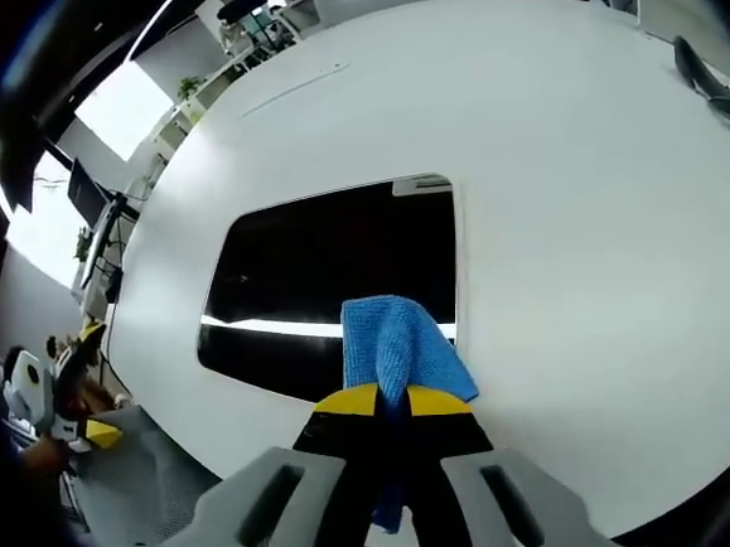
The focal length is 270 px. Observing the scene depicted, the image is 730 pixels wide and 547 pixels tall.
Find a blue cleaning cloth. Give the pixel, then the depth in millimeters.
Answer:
(396,347), 105 millimeters

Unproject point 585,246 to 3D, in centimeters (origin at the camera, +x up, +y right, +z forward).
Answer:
(1.6, 13.1, 11.8)

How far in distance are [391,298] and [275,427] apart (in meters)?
0.12

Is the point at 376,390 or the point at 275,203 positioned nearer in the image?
the point at 376,390

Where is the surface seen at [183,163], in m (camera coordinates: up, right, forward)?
(0.270, -0.455, 0.505)

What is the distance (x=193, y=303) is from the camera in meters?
0.24

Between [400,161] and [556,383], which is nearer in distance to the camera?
[556,383]

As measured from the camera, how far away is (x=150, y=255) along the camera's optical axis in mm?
365

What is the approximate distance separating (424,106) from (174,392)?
392 mm

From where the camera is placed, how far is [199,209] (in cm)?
32.1

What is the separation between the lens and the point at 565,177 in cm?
13.7

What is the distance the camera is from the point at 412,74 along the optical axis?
25.6 centimetres

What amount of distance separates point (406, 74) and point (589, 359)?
34.5cm

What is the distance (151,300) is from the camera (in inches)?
11.75

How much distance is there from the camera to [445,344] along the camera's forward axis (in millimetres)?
112

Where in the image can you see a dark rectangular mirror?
(325,281)

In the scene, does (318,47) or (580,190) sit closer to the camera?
(580,190)

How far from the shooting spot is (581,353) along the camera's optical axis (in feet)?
0.33
